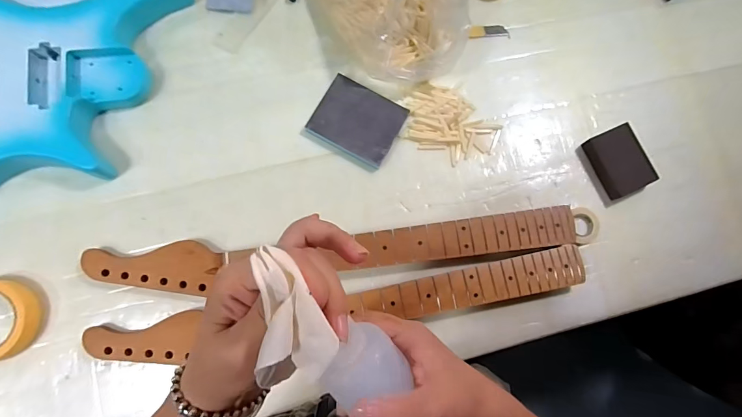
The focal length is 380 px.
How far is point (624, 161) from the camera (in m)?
0.552
